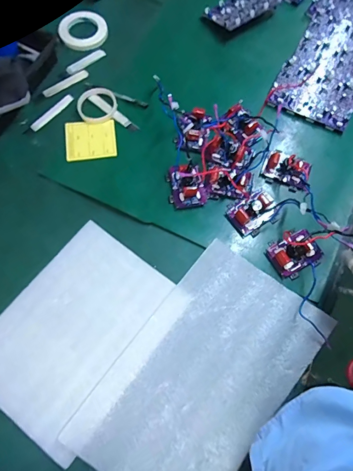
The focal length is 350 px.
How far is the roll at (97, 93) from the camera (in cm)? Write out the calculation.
Opposite edges: (76, 105), (117, 105)
Physical size across the line of sight ≈ 9.3 cm
Size in the image = 117 − 76 = 41 px
Depth = focal length × physical size ÷ size in the image = 350 × 9.3 ÷ 41 = 79.4 cm
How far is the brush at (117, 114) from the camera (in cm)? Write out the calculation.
Opposite edges: (91, 96), (135, 130)
Physical size across the line of sight ≈ 12.7 cm
Size in the image = √((135 − 91)² + (130 − 96)²) = 56 px
Depth = focal length × physical size ÷ size in the image = 350 × 12.7 ÷ 56 = 79.4 cm
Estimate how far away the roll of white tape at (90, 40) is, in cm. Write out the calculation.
Opposite edges: (57, 30), (108, 30)
Physical size across the line of sight ≈ 12.7 cm
Size in the image = 108 − 57 = 51 px
Depth = focal length × physical size ÷ size in the image = 350 × 12.7 ÷ 51 = 87.2 cm
